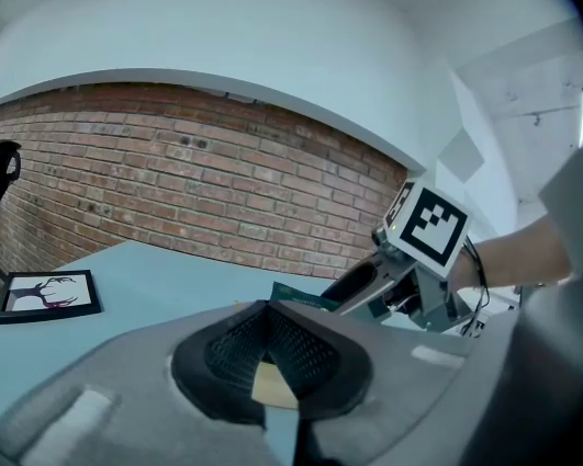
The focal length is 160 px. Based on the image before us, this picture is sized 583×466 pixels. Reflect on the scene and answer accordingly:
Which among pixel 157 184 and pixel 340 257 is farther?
pixel 340 257

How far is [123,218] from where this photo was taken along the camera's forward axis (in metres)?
0.463

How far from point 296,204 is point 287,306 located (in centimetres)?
59.7

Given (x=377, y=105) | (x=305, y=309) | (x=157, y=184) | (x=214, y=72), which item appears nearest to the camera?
(x=305, y=309)

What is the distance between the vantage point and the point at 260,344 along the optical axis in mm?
100

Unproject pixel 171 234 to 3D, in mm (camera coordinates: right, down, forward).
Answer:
(-457, 10, 540)

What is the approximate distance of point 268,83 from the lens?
0.439 metres

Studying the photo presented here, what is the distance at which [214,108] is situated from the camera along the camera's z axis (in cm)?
50.8

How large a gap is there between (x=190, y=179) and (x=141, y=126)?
0.329m

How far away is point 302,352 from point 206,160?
25.81 inches

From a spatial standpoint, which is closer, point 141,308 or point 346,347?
point 346,347

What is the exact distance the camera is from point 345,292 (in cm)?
23.2

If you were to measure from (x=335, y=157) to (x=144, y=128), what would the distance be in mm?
827

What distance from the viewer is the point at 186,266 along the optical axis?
469 millimetres

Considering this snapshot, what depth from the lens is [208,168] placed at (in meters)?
0.546

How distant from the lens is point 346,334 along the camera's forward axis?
72 mm

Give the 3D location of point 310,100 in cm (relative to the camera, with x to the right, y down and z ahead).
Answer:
(8.0, -47.1, 49.4)

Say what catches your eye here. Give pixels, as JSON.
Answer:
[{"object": "holder", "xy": [273, 387]}]
